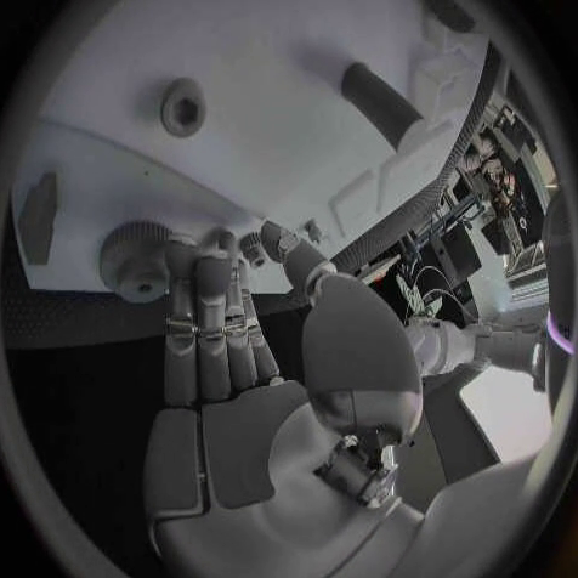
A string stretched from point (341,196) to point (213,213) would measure 5 in.
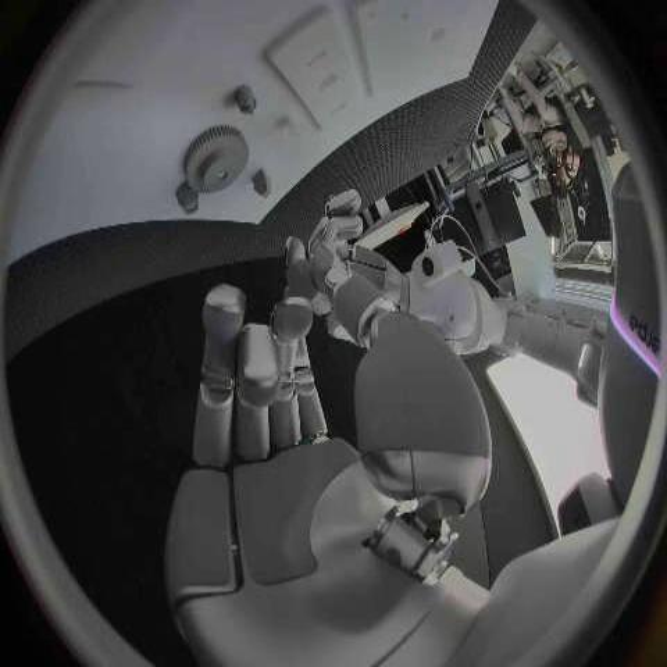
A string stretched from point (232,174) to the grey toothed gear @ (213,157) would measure 1 in.
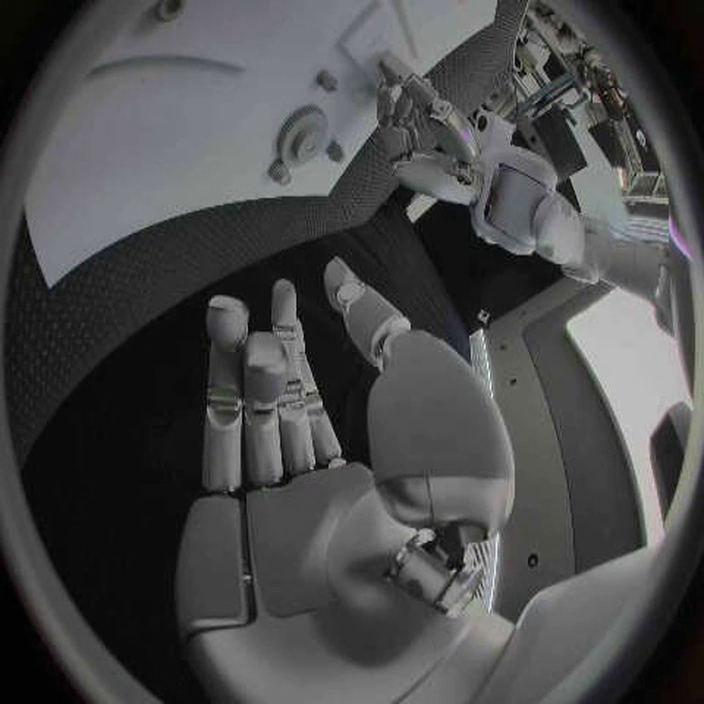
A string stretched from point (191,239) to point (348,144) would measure 9 in.
